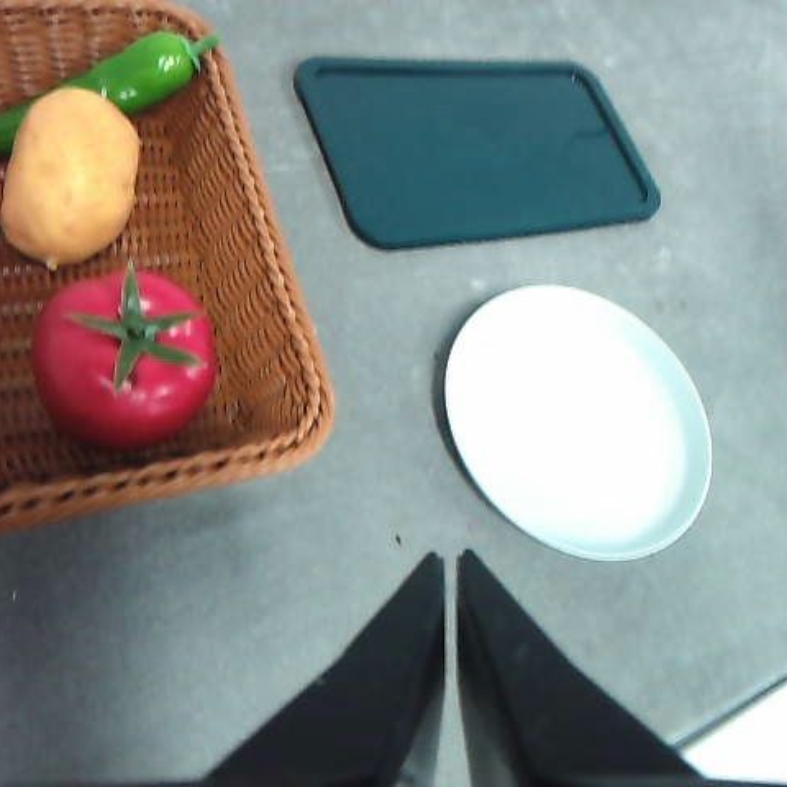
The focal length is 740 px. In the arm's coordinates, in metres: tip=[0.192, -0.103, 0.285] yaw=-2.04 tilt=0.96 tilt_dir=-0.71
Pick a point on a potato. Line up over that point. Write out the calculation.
Potato: at (71, 172)
Spot straight below the gripper: (271, 760)
Error right in the image ≈ -0.131 m
Error up in the image ≈ 0.234 m
Image right, in the arm's axes = (cos(yaw), sin(yaw)) = (cos(-2.04), sin(-2.04)) = (-0.452, -0.892)
Image up, in the arm's axes = (-sin(yaw), cos(yaw)) = (0.892, -0.452)
Move = error right × image right + error up × image up = -0.131 × (-0.452, -0.892) + 0.234 × (0.892, -0.452) = (0.268, 0.011) m
Goal = tip + move = (0.192, -0.103) + (0.268, 0.011) = (0.460, -0.092) m
Distance to move = √(0.268² + 0.011²) = 0.268 m
Lined up before the move (within 0.02 m)? 0.268 ≥ 0.02, so no
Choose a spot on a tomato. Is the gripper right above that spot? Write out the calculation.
Tomato: at (122, 354)
Spot straight below the gripper: (271, 760)
Error right in the image ≈ -0.089 m
Error up in the image ≈ 0.141 m
Image right, in the arm's axes = (cos(yaw), sin(yaw)) = (cos(-2.04), sin(-2.04)) = (-0.452, -0.892)
Image up, in the arm's axes = (-sin(yaw), cos(yaw)) = (0.892, -0.452)
Move = error right × image right + error up × image up = -0.089 × (-0.452, -0.892) + 0.141 × (0.892, -0.452) = (0.166, 0.016) m
Goal = tip + move = (0.192, -0.103) + (0.166, 0.016) = (0.358, -0.087) m
Distance to move = √(0.166² + 0.016²) = 0.167 m
Lined up (within 0.02 m)? 0.167 ≥ 0.02, so no
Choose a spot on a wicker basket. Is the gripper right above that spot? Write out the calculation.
Wicker basket: at (268, 313)
Spot straight below the gripper: (271, 760)
Error right in the image ≈ -0.033 m
Error up in the image ≈ 0.197 m
Image right, in the arm's axes = (cos(yaw), sin(yaw)) = (cos(-2.04), sin(-2.04)) = (-0.452, -0.892)
Image up, in the arm's axes = (-sin(yaw), cos(yaw)) = (0.892, -0.452)
Move = error right × image right + error up × image up = -0.033 × (-0.452, -0.892) + 0.197 × (0.892, -0.452) = (0.191, -0.060) m
Goal = tip + move = (0.192, -0.103) + (0.191, -0.060) = (0.383, -0.163) m
Distance to move = √(0.191² + (-0.060)²) = 0.200 m
Lined up (within 0.02 m)? 0.200 ≥ 0.02, so no
